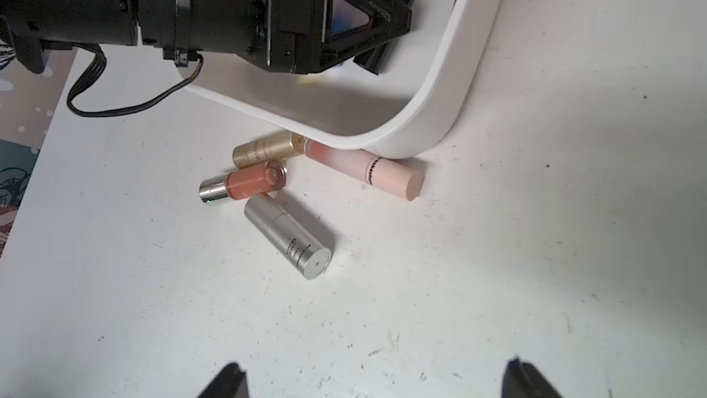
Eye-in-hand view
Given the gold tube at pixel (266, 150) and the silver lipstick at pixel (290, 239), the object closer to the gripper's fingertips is the silver lipstick.
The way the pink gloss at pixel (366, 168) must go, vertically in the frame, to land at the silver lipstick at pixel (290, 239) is down.
